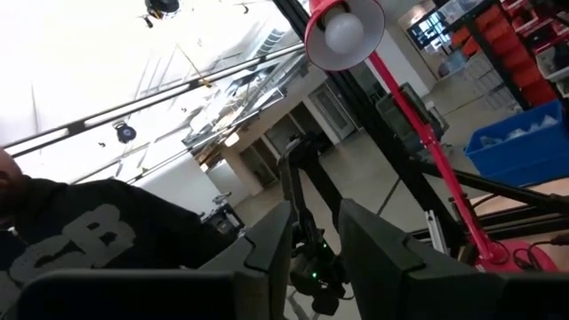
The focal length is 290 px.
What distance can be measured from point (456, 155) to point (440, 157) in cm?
284.5

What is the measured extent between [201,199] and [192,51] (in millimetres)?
2435

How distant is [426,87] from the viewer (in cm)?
433.1

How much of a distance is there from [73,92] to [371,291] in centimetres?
365.2

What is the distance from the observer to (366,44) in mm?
449

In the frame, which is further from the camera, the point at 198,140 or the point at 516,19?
the point at 198,140

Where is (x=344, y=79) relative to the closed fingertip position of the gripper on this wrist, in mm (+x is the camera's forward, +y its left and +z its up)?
(506, -116, 194)

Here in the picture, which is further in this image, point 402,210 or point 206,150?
point 206,150

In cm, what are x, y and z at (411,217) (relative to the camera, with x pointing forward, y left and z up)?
(265.3, -116.4, -51.7)

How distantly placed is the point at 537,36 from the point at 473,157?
0.805m

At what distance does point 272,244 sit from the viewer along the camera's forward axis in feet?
0.229

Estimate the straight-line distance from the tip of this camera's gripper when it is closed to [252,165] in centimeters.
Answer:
511.9

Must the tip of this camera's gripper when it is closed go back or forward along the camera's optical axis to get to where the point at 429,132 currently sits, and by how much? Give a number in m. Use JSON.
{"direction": "forward", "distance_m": 0.426}

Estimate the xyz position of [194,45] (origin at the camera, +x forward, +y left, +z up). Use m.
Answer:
(3.559, 1.137, 1.441)

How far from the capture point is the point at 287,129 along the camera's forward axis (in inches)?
209.00

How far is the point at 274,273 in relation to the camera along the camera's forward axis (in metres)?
0.063

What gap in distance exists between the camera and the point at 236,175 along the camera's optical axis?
512.8cm

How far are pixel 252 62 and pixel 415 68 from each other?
2501mm

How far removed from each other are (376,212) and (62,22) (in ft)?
11.154

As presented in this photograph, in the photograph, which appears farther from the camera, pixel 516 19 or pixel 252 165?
pixel 252 165

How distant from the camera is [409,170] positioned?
0.626m

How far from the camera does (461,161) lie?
280.2 centimetres

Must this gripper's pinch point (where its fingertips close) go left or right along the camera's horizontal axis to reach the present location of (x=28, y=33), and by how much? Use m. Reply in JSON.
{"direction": "left", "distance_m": 2.039}

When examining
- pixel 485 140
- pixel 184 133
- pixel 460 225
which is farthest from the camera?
pixel 184 133

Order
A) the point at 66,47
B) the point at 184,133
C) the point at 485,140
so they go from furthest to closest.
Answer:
the point at 184,133 → the point at 66,47 → the point at 485,140

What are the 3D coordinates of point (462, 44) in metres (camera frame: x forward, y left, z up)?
(2.333, -1.453, 0.965)

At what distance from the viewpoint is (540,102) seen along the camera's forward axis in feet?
6.935
